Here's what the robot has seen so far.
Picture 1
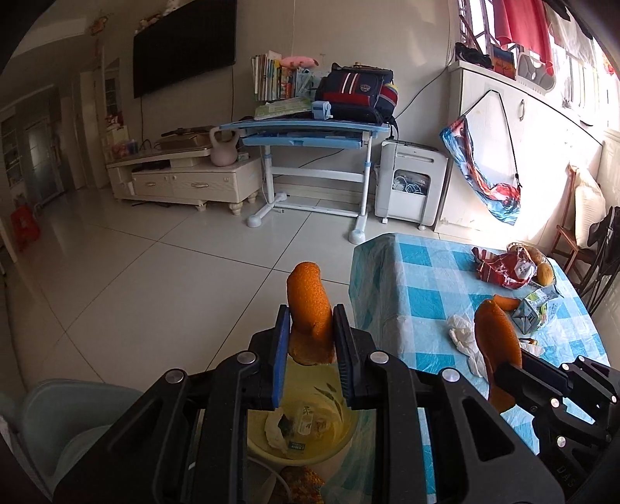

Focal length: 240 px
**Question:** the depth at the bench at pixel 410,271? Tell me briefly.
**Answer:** Close to 355 millimeters.

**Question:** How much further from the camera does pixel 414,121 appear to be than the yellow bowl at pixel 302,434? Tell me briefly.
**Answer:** By about 695 millimeters.

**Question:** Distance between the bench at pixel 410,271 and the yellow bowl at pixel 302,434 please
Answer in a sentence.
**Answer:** It's about 444 millimeters.

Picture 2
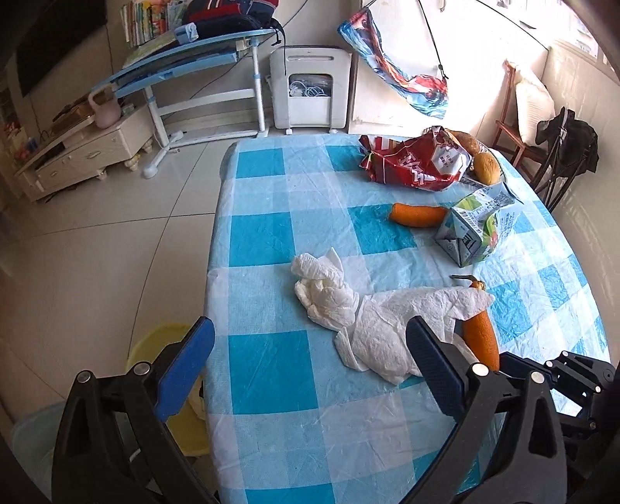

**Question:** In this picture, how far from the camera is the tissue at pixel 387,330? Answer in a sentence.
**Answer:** The depth is 148 millimeters.

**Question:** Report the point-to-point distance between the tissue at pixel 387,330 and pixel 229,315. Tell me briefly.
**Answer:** Estimated: 111 millimeters.

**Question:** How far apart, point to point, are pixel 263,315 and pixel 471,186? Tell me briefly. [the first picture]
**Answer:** Roughly 1147 millimeters in a straight line.

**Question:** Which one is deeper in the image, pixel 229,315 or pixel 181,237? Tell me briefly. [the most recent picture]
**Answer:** Farther: pixel 181,237

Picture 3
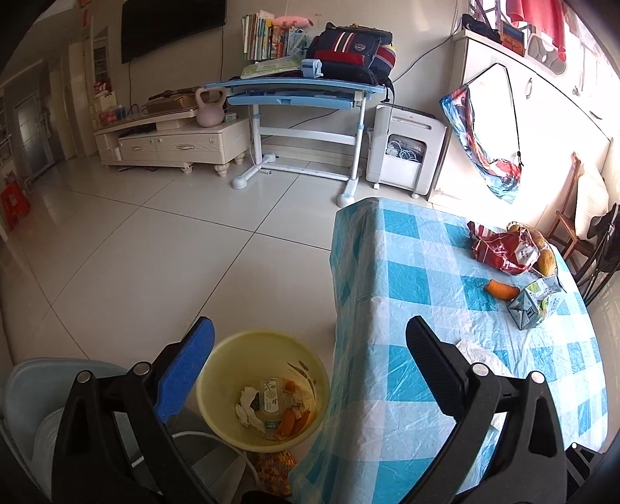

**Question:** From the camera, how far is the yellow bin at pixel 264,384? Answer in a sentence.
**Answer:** The depth is 498 millimeters.

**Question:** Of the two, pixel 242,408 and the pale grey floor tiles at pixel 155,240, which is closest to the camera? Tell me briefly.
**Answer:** Pixel 242,408, I think.

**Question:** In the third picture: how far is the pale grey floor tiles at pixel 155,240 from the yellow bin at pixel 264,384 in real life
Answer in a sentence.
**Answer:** My estimate is 803 millimeters.

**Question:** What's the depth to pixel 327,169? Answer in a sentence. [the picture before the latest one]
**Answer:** It's roughly 261 millimeters from the lens.

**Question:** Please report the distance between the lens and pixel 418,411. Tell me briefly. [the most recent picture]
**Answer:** 159 millimeters or so.

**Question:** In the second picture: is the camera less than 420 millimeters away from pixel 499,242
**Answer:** Yep

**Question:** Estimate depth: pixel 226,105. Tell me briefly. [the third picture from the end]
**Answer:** 1382 millimeters.

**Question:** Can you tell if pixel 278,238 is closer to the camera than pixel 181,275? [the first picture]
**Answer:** Nope

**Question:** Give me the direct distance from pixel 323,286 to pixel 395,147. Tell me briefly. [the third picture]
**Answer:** Straight line: 803 millimeters.

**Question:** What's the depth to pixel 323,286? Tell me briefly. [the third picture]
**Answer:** Roughly 795 millimeters from the viewpoint.

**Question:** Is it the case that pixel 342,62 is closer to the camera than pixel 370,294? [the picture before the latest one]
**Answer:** Nope

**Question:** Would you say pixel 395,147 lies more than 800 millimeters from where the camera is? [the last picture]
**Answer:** Yep

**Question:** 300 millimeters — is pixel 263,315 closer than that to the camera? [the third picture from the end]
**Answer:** Nope

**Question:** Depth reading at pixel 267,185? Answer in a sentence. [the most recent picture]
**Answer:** Its depth is about 1247 millimeters.

